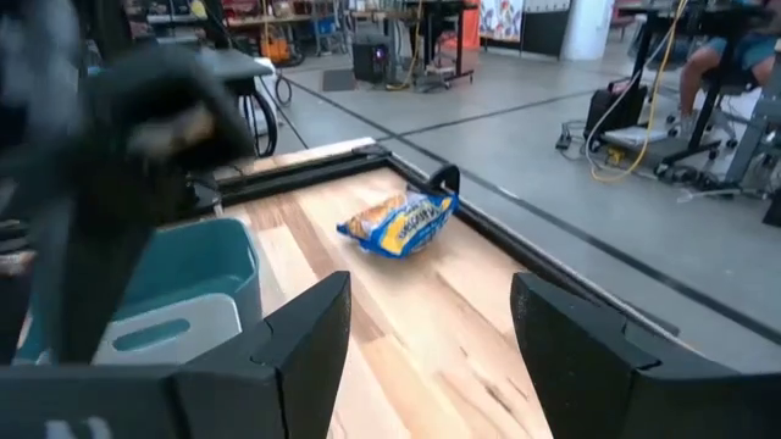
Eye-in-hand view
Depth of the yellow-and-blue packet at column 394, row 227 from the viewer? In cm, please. 49.2 centimetres.
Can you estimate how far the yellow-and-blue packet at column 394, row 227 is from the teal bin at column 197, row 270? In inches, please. 9.6 inches.
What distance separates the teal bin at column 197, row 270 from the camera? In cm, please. 47.2 centimetres.
